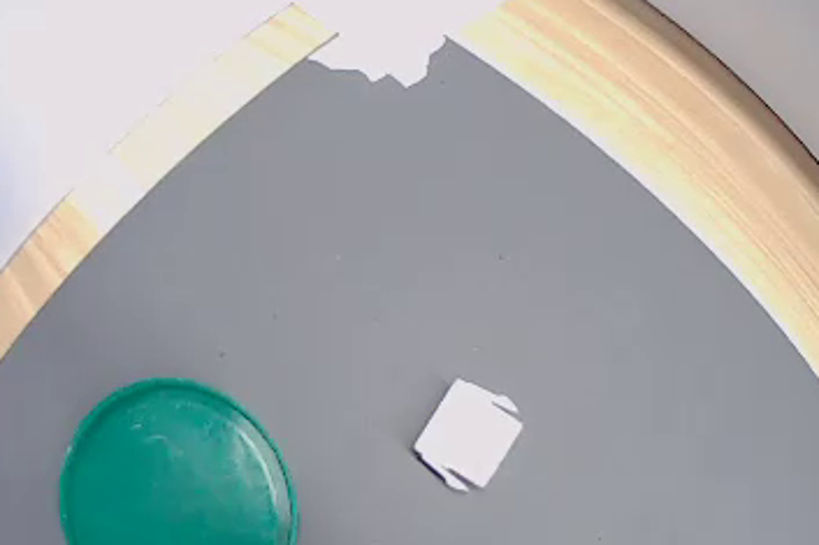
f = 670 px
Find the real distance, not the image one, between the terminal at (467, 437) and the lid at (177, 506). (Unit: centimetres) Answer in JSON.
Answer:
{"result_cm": 9.5}
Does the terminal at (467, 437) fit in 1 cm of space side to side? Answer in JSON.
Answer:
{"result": false}
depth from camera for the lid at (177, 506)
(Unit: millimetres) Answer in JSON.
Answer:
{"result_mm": 199}
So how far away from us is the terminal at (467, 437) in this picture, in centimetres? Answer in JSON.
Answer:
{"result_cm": 19.7}
